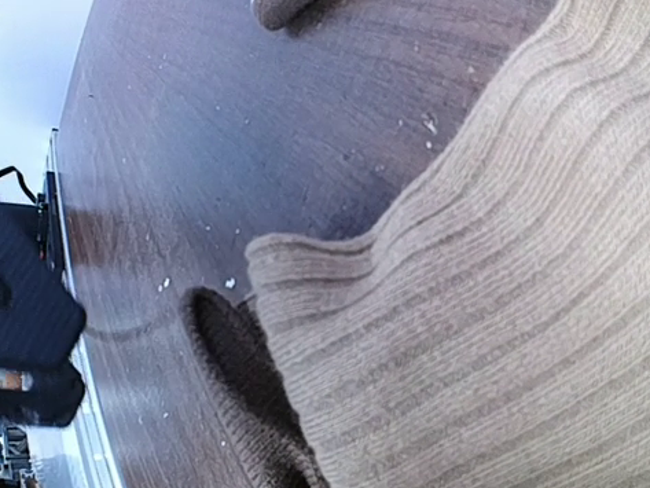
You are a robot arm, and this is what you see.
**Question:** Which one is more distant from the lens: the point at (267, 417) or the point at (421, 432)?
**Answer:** point at (267, 417)

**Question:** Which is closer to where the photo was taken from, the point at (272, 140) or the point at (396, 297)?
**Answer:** point at (396, 297)

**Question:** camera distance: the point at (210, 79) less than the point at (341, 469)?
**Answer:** no

